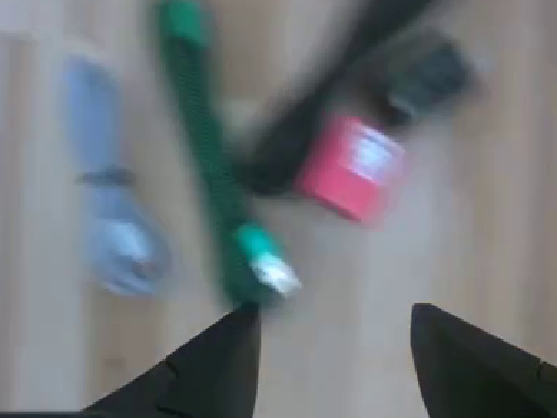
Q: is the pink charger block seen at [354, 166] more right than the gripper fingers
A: yes
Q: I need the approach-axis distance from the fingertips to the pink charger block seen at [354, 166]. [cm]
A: 10.5 centimeters forward.
